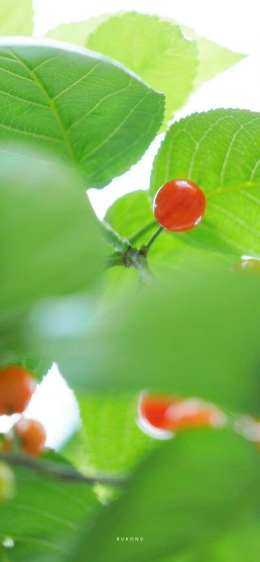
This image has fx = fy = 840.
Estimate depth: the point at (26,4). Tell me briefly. 28.2cm from the camera.
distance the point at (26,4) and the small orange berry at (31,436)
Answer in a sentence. I'd say 14.5cm.
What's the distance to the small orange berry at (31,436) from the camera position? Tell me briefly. Estimated at 22.9cm.
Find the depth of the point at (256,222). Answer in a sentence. Its depth is about 25.6cm.
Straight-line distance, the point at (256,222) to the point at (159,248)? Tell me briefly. ~3.2cm
